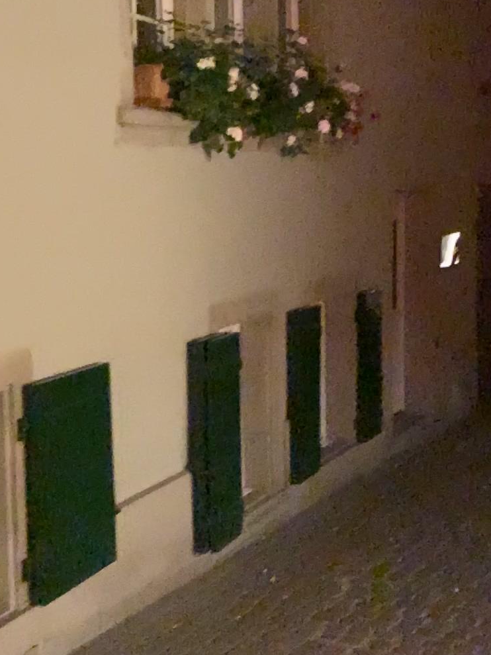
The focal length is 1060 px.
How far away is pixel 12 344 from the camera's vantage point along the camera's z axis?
3.93 metres

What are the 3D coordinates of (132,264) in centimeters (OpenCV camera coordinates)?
(-50, -28, 465)

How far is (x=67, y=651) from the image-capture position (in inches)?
164

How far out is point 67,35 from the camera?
13.4ft

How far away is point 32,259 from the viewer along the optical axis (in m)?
4.00

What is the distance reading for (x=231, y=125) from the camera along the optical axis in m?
4.72

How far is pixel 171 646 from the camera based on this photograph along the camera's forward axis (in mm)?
4265

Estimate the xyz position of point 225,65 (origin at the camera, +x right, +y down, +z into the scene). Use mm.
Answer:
(-89, -1200, 4789)

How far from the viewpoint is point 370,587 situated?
4.89 metres

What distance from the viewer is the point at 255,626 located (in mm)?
4478

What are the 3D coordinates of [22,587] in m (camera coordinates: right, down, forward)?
(-0.84, 0.97, 4.04)

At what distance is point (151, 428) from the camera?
4.93 m
